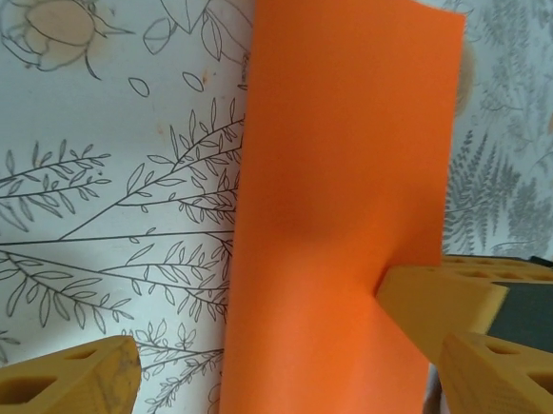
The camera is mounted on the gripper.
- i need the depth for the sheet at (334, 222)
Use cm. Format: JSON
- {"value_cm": 12.0}
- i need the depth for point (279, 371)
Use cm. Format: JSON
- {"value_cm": 12.4}
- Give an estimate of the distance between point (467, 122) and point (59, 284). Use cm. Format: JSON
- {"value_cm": 21.6}
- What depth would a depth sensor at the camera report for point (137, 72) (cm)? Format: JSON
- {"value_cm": 9.8}
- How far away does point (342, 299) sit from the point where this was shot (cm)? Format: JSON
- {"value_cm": 12.9}
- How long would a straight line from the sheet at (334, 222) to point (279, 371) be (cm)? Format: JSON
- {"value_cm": 5.3}
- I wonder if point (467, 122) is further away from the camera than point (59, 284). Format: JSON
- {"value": true}
